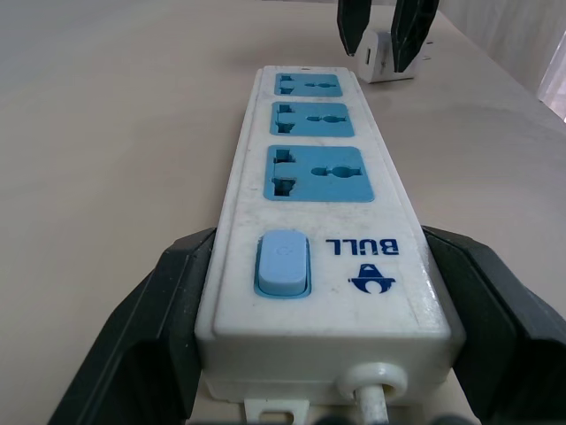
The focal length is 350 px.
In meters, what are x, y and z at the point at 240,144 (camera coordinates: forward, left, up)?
(0.129, 0.016, 0.026)

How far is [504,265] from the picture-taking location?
0.070 meters

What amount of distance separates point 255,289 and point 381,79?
0.710 ft

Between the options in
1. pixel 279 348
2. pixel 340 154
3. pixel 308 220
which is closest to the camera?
pixel 279 348

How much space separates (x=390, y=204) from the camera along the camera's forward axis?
3.90 inches

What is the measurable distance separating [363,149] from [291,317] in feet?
0.251

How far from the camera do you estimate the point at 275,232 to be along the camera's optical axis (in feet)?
0.276

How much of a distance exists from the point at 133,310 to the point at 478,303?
2.54 inches

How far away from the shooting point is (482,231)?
134 mm

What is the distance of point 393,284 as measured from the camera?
77mm

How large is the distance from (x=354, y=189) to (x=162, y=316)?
6.6 cm

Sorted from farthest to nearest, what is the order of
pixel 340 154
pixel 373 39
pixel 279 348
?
pixel 373 39, pixel 340 154, pixel 279 348

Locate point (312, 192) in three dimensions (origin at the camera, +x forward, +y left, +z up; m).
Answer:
(0.104, -0.009, 0.006)

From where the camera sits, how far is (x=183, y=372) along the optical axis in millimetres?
63

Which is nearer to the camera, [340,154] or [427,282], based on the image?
[427,282]

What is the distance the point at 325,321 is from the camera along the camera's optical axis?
7.0 cm

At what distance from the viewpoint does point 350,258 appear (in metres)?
0.083

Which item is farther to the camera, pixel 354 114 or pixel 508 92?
pixel 508 92

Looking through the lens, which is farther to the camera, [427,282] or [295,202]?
[295,202]

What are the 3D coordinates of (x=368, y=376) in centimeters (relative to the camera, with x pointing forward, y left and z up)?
(7.2, -1.8, -3.4)

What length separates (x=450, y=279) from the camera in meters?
0.076

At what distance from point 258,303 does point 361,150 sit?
7.5 cm

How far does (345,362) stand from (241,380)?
0.024 metres
